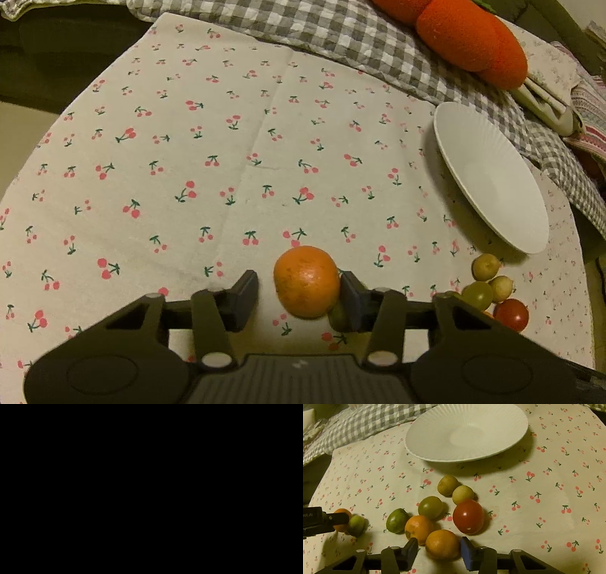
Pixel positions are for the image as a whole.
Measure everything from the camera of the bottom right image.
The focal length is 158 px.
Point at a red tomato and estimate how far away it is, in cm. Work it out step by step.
Pixel: (468, 516)
Endpoints: (469, 497), (469, 534)
Apparent size = 534 - 497 = 37 px
True size ≈ 4.0 cm
Distance = focal length · true size / apparent size = 158 · 4.0 / 37 = 17.1 cm
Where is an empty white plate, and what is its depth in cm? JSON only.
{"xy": [467, 429], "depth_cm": 27.9}
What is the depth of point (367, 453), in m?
0.366
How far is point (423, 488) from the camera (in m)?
0.235
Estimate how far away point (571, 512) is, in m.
0.143
